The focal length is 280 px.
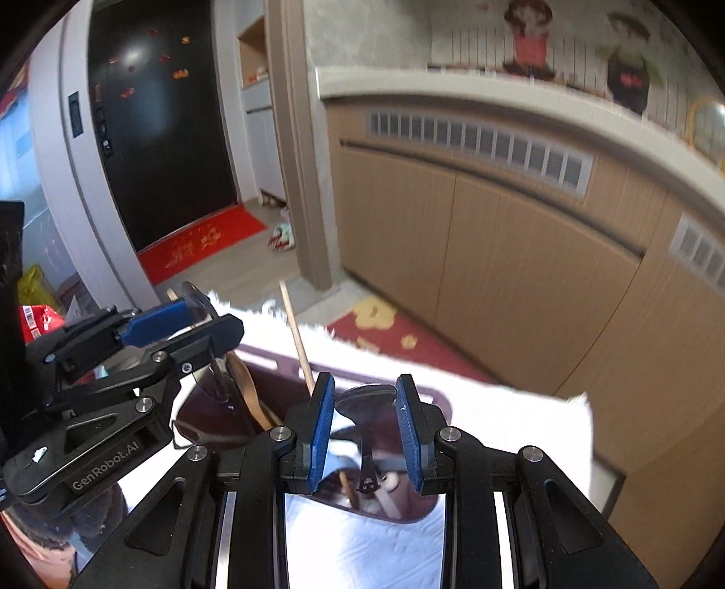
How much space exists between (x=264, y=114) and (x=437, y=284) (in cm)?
150.6

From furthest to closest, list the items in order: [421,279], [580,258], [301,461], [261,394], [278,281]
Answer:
[278,281] → [421,279] → [580,258] → [261,394] → [301,461]

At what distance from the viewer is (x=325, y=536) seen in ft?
0.604

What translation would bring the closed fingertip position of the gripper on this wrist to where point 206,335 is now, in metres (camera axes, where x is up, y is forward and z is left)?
(0.023, -0.011, 0.076)

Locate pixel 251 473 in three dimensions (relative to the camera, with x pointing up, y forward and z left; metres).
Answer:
(-0.045, 0.062, 0.030)

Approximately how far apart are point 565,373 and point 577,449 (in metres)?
0.427

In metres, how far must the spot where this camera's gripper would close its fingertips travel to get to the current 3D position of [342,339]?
0.899

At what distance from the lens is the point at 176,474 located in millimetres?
55

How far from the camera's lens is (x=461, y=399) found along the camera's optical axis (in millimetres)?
279

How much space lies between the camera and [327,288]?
122.4 centimetres

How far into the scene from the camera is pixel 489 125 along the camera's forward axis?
16.80 inches

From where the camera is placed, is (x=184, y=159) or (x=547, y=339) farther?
(x=184, y=159)

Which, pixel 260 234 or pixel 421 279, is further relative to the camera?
pixel 260 234

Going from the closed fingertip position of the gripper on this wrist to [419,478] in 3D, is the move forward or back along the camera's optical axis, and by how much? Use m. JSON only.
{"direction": "back", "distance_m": 0.060}

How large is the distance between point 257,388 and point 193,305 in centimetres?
9.7

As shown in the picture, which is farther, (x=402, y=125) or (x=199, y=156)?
(x=199, y=156)

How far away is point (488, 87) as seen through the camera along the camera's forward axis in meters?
0.355

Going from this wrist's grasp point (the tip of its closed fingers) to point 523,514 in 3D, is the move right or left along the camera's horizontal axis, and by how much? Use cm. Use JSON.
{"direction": "right", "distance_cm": 4.2}

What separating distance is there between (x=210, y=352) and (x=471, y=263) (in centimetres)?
65.2

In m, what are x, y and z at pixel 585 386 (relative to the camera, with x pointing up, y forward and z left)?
(-0.194, 0.504, -0.545)

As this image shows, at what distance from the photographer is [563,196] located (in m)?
0.388

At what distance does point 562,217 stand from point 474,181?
8.19 inches

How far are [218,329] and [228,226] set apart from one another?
6.552 ft

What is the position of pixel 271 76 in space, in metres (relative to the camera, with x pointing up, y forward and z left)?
(0.773, 0.660, 0.310)

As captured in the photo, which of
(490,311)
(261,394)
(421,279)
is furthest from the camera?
(421,279)

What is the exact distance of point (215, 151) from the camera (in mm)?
1693

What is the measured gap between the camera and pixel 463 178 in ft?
1.802
